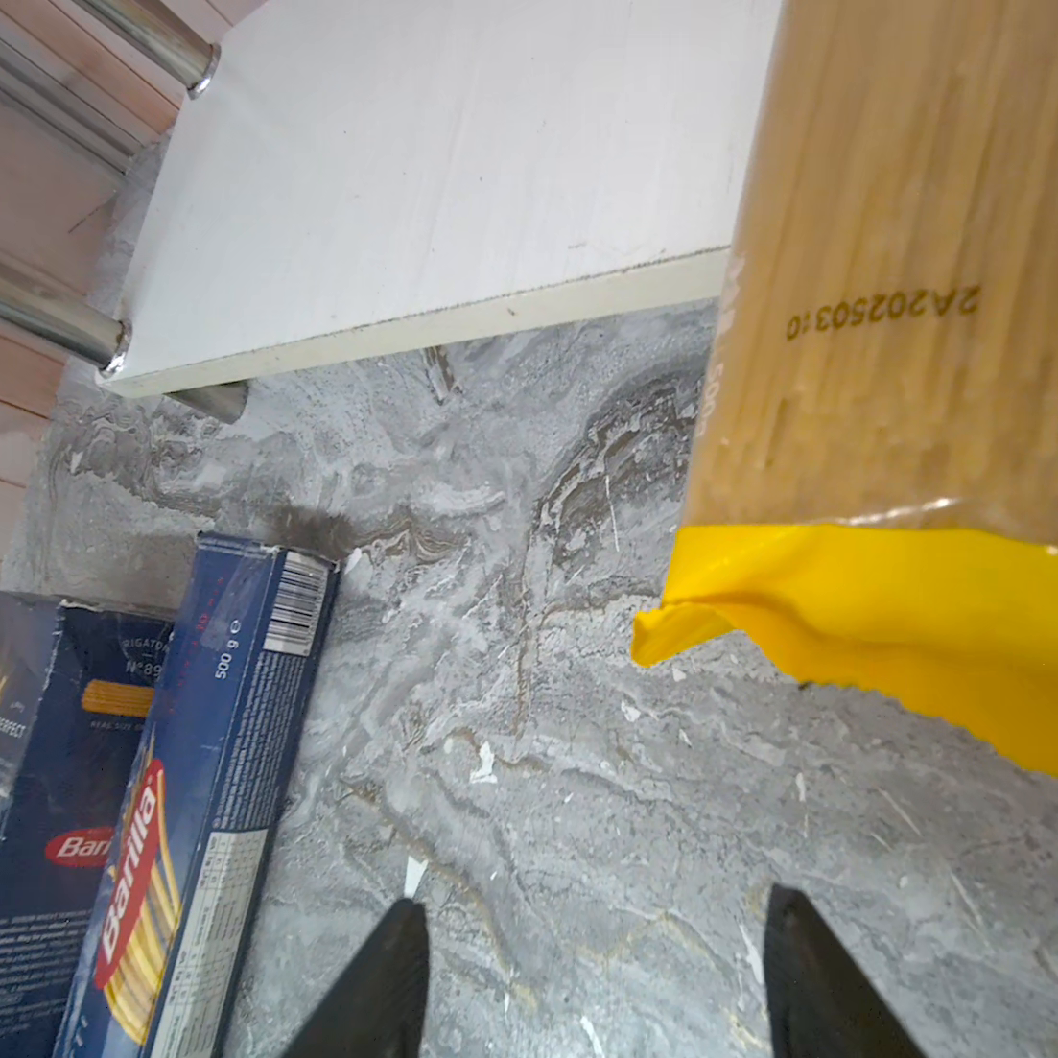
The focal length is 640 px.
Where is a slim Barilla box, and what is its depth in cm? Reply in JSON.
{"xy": [217, 753], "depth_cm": 25.9}
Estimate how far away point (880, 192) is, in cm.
10.0
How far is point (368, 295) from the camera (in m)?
0.219
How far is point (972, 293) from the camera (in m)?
0.087
